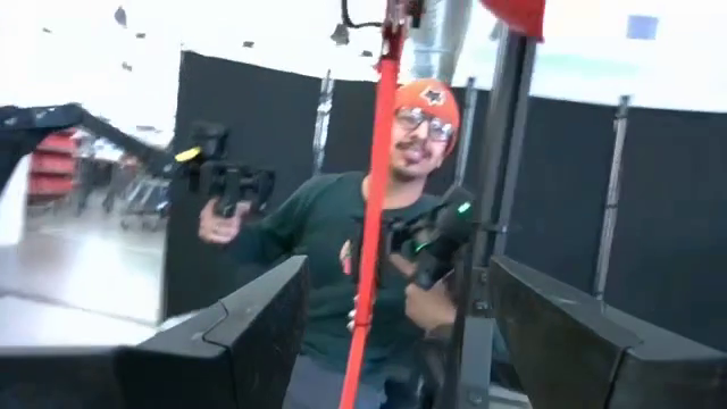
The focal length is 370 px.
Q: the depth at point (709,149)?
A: 6.1 ft
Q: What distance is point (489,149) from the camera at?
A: 0.8 ft
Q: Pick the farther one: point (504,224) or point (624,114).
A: point (624,114)
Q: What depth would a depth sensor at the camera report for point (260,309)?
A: 0.2 ft
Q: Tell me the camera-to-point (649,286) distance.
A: 6.4 ft
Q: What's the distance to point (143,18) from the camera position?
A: 9.6 ft
